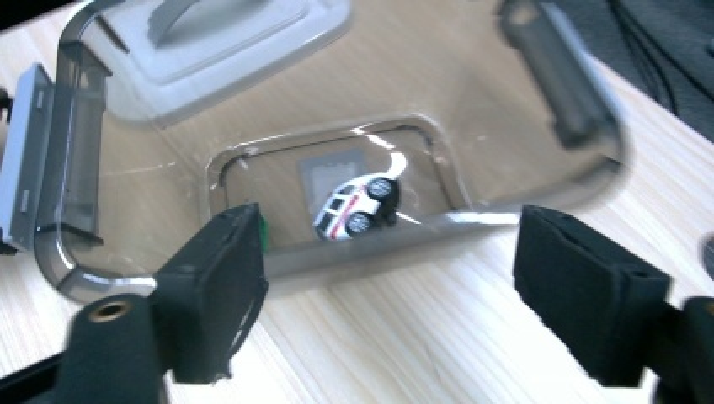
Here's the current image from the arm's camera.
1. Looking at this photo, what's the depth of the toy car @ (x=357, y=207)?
approximately 0.230 m
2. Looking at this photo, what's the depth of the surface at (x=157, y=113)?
approximately 0.297 m
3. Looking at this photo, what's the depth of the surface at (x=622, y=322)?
approximately 0.065 m
